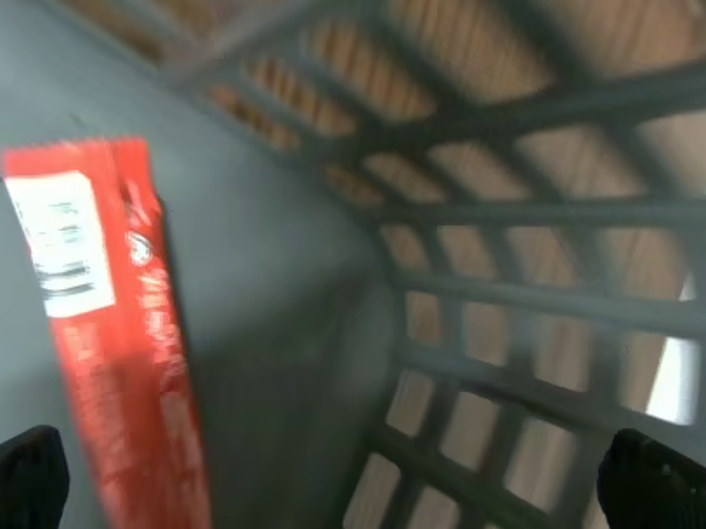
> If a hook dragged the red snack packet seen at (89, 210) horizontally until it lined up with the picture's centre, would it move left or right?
Right
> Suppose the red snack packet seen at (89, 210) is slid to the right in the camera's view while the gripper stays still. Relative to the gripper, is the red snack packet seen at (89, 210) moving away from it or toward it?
Toward it
